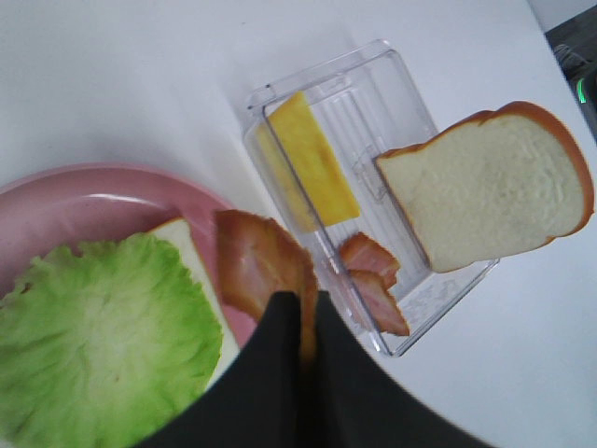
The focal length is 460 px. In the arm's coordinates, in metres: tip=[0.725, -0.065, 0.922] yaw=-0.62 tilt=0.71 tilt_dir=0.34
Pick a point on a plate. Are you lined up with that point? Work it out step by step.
Plate: at (71, 204)
Spot straight below the gripper: (164, 308)
Gap right in the picture ≈ -0.053 m
Gap up in the picture ≈ 0.058 m
Picture right, in the arm's axes = (cos(yaw), sin(yaw)) = (cos(-0.62), sin(-0.62)) = (0.814, -0.581)
Picture up, in the arm's axes = (-sin(yaw), cos(yaw)) = (0.581, 0.814)
Move = gap right × picture right + gap up × picture up = -0.053 × (0.814, -0.581) + 0.058 × (0.581, 0.814) = (-0.009, 0.078) m
Target = tip + move = (0.725, -0.065) + (-0.009, 0.078) = (0.716, 0.013) m
Length of the move = √((-0.009)² + 0.078²) = 0.079 m
Lined up (within 0.02 m)? 0.079 ≥ 0.02, so no
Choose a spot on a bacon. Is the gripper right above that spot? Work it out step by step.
Bacon: at (361, 254)
Spot straight below the gripper: (164, 308)
Gap right in the picture ≈ 0.151 m
Gap up in the picture ≈ 0.041 m
Picture right, in the arm's axes = (cos(yaw), sin(yaw)) = (cos(-0.62), sin(-0.62)) = (0.814, -0.581)
Picture up, in the arm's axes = (-sin(yaw), cos(yaw)) = (0.581, 0.814)
Move = gap right × picture right + gap up × picture up = 0.151 × (0.814, -0.581) + 0.041 × (0.581, 0.814) = (0.147, -0.054) m
Target = tip + move = (0.725, -0.065) + (0.147, -0.054) = (0.872, -0.119) m
Length of the move = √(0.147² + (-0.054)²) = 0.157 m
Lined up (within 0.02 m)? 0.157 ≥ 0.02, so no
